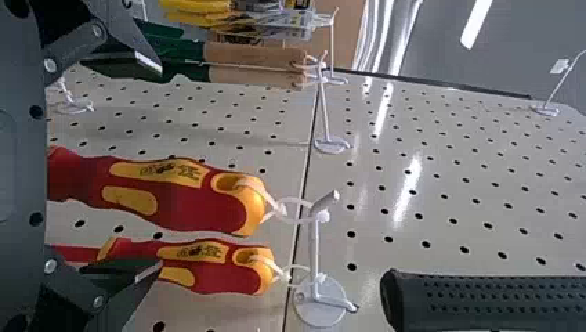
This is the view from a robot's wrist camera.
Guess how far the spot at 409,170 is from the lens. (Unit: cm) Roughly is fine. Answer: Approx. 31 cm
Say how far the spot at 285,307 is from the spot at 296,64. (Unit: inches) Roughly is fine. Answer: Approx. 8 in
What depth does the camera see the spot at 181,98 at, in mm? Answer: Approx. 385 mm
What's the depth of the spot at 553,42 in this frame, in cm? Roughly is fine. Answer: Approx. 115 cm
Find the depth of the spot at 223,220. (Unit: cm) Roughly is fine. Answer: Approx. 12 cm
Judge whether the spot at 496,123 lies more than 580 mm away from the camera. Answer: No
